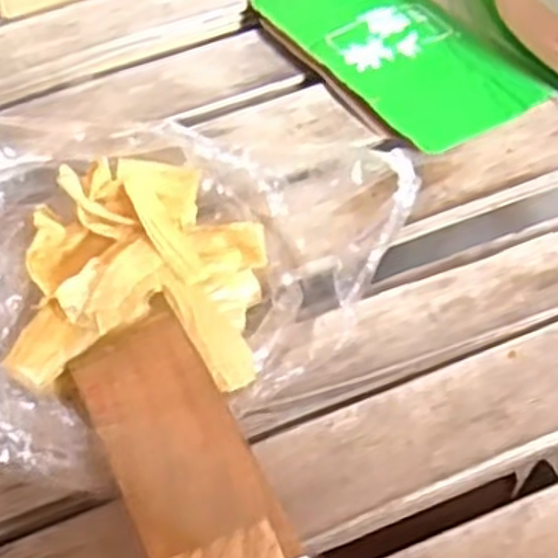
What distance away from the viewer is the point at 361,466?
0.423 meters

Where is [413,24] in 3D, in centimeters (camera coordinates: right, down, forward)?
(8.7, -16.4, 60.6)

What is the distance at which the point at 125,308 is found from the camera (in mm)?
441

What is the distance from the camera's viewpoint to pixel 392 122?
0.556 meters

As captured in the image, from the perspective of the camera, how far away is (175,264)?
18.26 inches

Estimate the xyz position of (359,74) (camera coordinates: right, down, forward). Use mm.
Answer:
(50, -126, 576)

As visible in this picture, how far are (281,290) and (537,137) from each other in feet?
0.629

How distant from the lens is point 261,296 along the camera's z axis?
1.596 ft

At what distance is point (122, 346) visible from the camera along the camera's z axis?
1.456ft

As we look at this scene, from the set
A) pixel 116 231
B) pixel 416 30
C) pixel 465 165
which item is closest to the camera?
pixel 116 231

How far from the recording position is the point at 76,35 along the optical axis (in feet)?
2.070

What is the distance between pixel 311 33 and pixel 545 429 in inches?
12.02

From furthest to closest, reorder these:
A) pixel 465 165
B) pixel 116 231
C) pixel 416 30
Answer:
1. pixel 416 30
2. pixel 465 165
3. pixel 116 231

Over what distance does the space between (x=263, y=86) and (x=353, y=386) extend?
23.4cm

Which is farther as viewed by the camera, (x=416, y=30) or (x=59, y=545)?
(x=416, y=30)

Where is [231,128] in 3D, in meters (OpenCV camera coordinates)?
(-0.029, -0.091, 0.566)

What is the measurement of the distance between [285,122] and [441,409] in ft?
0.715

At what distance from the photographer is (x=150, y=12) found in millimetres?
642

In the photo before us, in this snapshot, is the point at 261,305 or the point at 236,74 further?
the point at 236,74

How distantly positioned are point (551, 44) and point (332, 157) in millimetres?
183

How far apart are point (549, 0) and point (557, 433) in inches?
9.80

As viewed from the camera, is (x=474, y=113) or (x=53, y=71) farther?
(x=53, y=71)

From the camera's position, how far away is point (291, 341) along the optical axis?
46.3 centimetres
